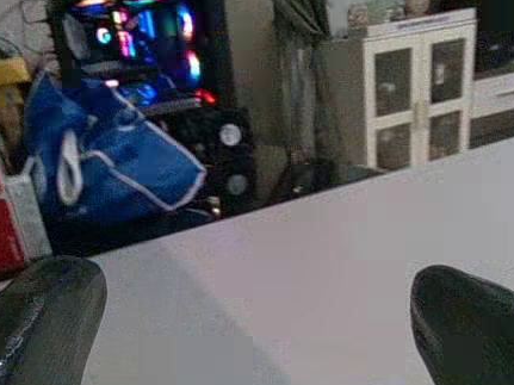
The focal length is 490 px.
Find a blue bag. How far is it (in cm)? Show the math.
Location: (107, 168)
Edges: (28, 148), (184, 148)
Span in pixels = 184 - 28 = 156 px
Real span ≈ 23.9 cm
Depth = focal length × real span / span in pixels = 490 × 23.9 / 156 = 75.1 cm
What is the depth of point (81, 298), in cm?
8.7
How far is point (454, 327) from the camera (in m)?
0.085
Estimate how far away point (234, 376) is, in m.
0.365
